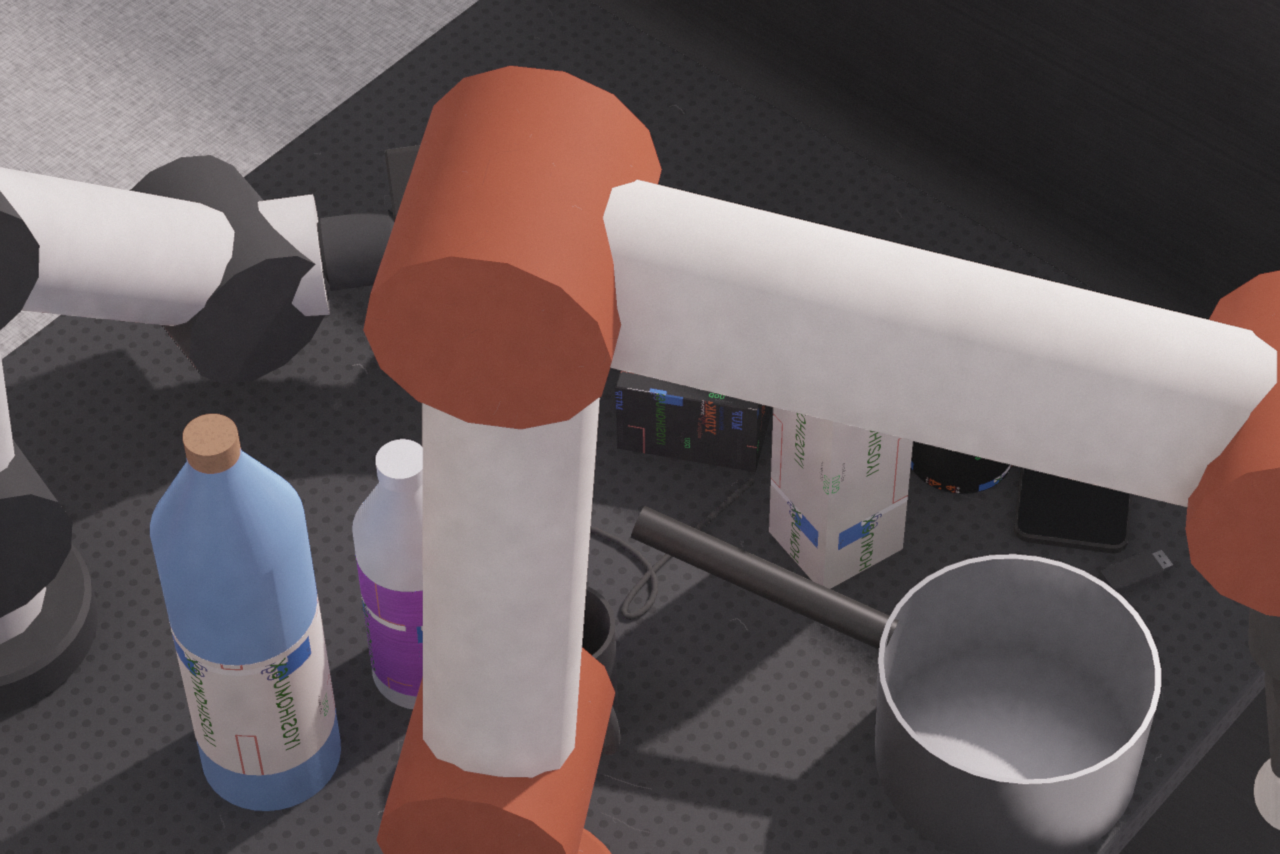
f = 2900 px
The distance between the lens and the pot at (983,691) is 185 cm.
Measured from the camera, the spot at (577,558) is 142 cm away.
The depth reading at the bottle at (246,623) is 166 cm.
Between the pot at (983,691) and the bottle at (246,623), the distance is 49 cm.
